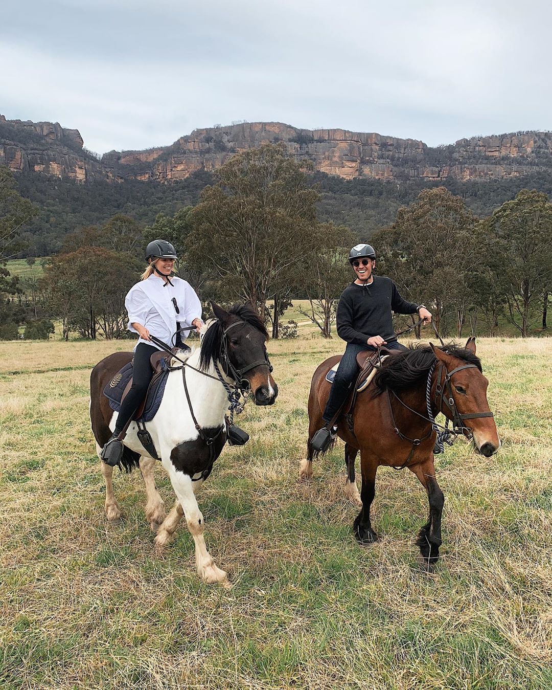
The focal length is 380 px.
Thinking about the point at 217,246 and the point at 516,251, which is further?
the point at 516,251

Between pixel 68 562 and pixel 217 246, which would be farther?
pixel 217 246

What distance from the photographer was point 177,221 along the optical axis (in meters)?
38.4

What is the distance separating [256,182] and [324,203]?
179ft

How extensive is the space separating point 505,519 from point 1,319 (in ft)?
185

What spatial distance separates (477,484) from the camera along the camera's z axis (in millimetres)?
4973

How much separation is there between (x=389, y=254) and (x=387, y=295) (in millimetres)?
33120

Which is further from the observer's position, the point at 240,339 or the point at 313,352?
the point at 313,352

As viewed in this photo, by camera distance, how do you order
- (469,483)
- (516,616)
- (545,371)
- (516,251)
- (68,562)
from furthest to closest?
(516,251)
(545,371)
(469,483)
(68,562)
(516,616)

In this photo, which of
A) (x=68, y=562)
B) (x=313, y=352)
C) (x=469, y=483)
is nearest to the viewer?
(x=68, y=562)

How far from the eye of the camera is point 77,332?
53.1m

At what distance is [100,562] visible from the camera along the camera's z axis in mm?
3893

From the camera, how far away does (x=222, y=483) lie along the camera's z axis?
5562mm

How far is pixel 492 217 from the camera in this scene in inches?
1380

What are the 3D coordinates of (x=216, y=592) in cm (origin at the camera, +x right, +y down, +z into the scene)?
(-53, 220, 342)

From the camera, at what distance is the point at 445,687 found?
246 centimetres

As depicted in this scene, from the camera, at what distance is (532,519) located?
4.07 metres

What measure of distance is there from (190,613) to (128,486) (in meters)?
2.90

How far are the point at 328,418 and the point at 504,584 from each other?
2209 mm

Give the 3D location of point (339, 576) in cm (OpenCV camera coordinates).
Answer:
(59, 213, 354)

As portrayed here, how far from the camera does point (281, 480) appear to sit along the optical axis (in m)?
5.53

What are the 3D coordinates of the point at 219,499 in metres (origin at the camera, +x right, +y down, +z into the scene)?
(-0.73, 1.99, 4.97)

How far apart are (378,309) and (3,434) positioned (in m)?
8.06
